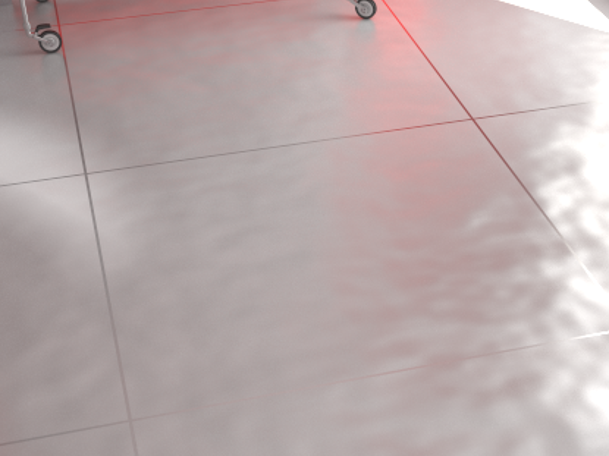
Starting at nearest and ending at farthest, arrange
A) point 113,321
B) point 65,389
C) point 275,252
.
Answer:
point 65,389 → point 113,321 → point 275,252

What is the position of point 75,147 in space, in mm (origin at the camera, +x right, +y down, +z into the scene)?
(-867, -303, 5086)

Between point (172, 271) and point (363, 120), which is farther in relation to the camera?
point (363, 120)

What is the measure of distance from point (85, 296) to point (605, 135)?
2.08 metres

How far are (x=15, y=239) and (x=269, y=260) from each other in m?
0.89

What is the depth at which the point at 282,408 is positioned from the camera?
11.9 feet

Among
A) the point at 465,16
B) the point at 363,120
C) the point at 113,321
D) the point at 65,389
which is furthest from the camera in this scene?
the point at 465,16

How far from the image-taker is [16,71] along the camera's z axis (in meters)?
5.74

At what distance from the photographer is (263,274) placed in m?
4.23

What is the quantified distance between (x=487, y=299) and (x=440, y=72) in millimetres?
1731

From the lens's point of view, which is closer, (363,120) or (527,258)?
(527,258)

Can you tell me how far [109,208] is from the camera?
466cm

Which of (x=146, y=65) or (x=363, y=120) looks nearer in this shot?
(x=363, y=120)

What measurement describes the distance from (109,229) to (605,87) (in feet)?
7.02

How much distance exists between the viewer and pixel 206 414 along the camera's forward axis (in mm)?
3629

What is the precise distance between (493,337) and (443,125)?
144 cm

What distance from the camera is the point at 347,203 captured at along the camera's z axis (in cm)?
461

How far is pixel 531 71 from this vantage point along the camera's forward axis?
5494mm

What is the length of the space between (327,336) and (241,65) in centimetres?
207

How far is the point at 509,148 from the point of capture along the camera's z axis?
4.90 metres

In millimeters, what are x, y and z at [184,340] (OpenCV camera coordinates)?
(-359, 341, 3940)

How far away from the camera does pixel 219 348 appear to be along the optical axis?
390cm

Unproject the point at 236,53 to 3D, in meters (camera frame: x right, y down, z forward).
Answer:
(-0.29, -0.76, 5.80)
